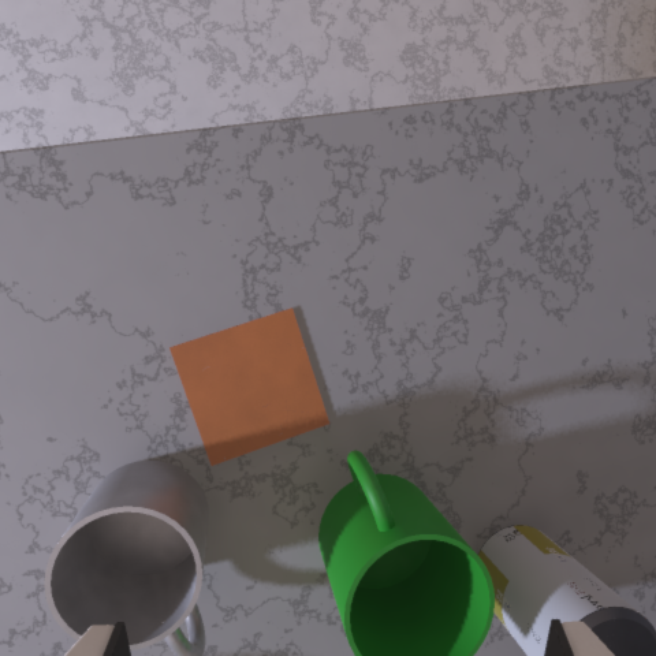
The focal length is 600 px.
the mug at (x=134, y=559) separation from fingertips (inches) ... 11.9
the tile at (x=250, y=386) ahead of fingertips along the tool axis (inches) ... 10.0
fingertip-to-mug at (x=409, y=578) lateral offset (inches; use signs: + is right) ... 1.9
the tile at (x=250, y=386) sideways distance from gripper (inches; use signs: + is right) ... -2.4
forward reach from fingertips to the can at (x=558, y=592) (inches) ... 6.4
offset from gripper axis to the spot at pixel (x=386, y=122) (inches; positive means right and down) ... (1.3, -3.4)
